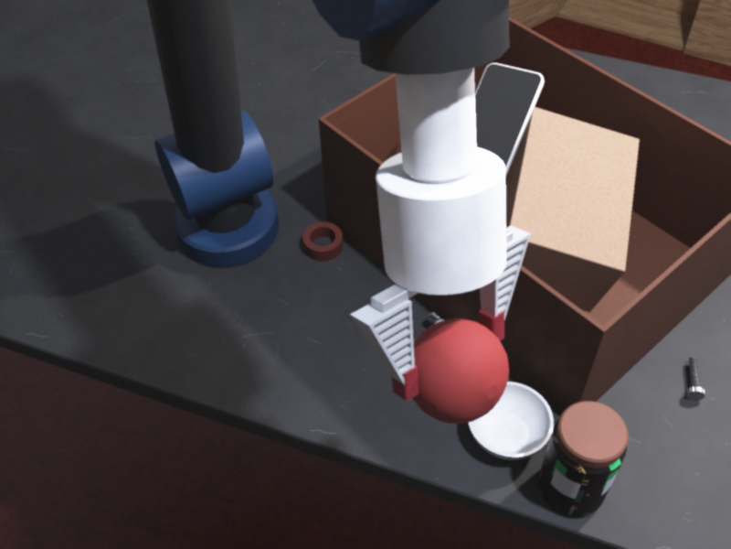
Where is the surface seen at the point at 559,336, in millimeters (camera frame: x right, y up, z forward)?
(188, -60, 814)

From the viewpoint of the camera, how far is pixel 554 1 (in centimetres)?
263.4

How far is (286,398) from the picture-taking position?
915 mm

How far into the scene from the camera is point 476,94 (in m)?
0.987

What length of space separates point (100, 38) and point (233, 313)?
0.607 meters

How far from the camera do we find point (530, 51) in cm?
105.8

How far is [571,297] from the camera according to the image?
3.079 ft

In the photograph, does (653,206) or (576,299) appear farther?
(653,206)

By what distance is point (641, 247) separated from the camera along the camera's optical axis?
1035 mm

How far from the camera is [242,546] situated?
1622 millimetres

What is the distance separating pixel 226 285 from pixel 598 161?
45.8 cm

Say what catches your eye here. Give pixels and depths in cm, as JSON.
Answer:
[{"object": "bolt", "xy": [694, 387], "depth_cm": 89.2}, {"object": "jar", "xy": [582, 458], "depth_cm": 73.5}, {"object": "bowl", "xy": [514, 424], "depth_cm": 88.5}]

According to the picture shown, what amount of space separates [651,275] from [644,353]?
0.119 m

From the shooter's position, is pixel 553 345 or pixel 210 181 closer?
pixel 553 345

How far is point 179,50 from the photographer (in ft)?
2.555

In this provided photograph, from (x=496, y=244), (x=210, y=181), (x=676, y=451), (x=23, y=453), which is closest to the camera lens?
(x=496, y=244)

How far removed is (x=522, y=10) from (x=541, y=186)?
1828 mm

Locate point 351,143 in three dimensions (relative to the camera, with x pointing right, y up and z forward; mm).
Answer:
(-16, 144, 920)
